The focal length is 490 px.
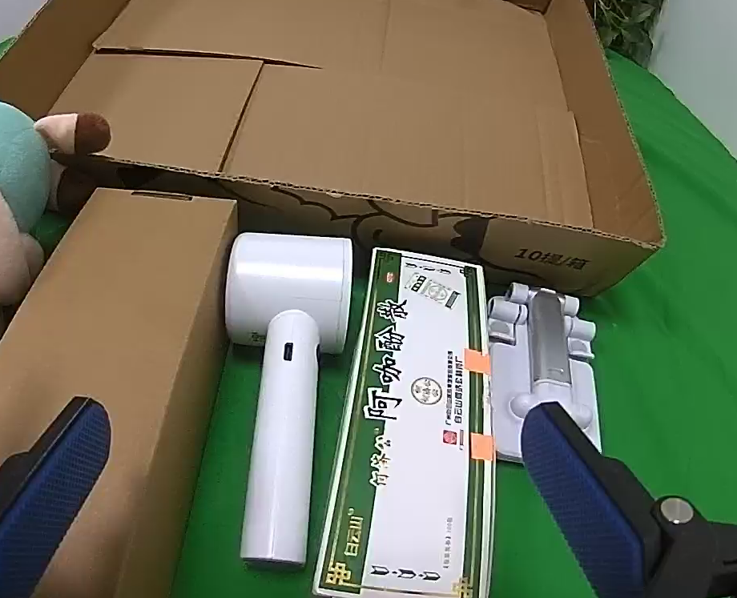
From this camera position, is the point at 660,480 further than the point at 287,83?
No

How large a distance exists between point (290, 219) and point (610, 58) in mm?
899

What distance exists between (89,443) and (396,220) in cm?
17.5

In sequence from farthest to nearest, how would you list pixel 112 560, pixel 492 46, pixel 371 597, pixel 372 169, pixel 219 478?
pixel 492 46, pixel 372 169, pixel 219 478, pixel 371 597, pixel 112 560

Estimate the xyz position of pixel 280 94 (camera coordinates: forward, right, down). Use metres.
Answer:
(0.328, -0.061, -0.146)

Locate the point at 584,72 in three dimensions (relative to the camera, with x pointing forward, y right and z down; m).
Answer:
(0.352, 0.186, -0.181)

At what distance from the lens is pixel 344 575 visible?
141 mm

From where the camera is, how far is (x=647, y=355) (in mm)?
285

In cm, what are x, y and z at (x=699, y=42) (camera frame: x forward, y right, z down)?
(70.5, 66.7, -46.8)

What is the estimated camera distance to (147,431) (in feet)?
0.456

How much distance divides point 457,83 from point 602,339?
0.741 feet

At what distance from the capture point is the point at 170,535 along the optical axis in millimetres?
155

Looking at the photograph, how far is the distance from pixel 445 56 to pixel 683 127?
497 mm

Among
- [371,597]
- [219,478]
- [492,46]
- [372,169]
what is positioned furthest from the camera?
[492,46]

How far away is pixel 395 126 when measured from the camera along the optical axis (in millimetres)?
323

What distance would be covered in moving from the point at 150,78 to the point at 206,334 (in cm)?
25.2

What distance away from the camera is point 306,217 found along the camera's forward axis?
0.776ft

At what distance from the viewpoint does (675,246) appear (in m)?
0.377

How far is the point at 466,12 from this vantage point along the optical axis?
1.372 ft

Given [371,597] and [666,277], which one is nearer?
[371,597]

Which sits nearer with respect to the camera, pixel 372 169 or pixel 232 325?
pixel 232 325

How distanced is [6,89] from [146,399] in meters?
0.277

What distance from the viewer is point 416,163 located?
0.309 metres
